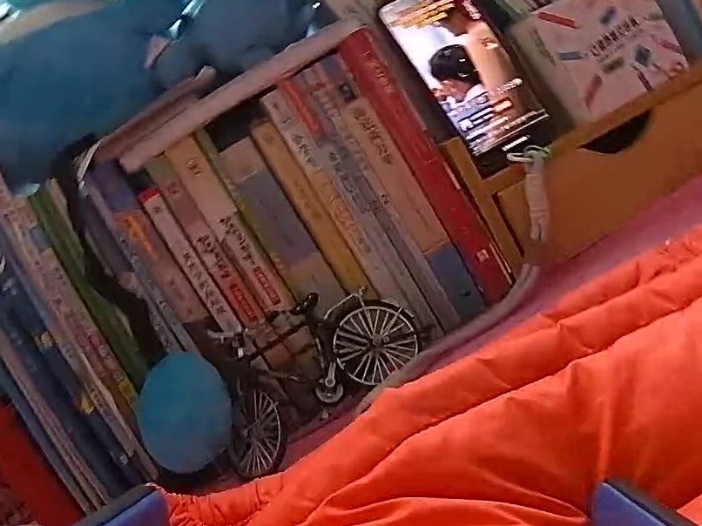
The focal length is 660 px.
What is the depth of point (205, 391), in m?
0.409
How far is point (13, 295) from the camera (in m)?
0.391
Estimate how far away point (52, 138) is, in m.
0.406
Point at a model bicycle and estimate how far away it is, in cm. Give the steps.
Pixel: (363, 340)
Edge pixels: (232, 406), (419, 331)
Size in pixels = √((419 - 232)² + (406 - 331)²) = 201 px
Physical size ≈ 13.9 cm
Depth = focal length · physical size / size in pixels = 660 · 13.9 / 201 = 45.6 cm
